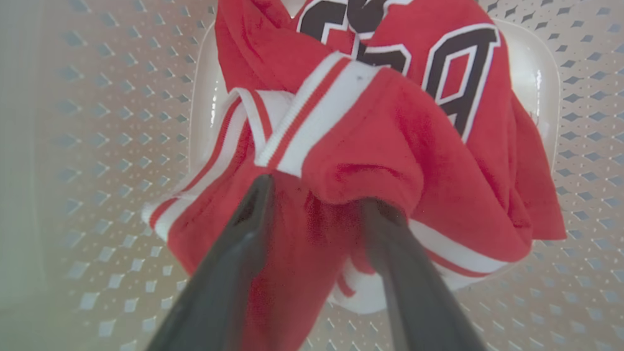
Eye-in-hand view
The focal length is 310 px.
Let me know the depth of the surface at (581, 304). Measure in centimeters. It's about 18 cm away.
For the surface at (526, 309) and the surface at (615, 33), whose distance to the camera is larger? It would be the surface at (526, 309).
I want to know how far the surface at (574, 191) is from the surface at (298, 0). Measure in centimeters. I'd say 22 cm.
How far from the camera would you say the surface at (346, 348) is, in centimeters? Approximately 17 cm.
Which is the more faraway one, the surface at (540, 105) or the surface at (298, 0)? The surface at (540, 105) is further away.
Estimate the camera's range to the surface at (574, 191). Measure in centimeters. I'd say 20 cm.
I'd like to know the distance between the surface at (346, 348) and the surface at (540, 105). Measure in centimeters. Close to 22 cm.
